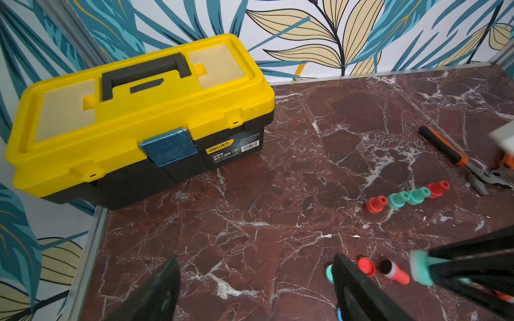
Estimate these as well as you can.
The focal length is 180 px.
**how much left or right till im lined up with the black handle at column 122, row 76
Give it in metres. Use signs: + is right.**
-0.210

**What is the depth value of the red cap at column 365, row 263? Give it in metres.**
0.309

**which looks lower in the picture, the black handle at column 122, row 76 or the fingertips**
the fingertips

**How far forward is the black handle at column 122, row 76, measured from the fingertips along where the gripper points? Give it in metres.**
0.243

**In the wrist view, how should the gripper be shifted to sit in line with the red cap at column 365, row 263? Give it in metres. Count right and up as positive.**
0.186, -0.201

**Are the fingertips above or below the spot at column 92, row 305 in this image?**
above

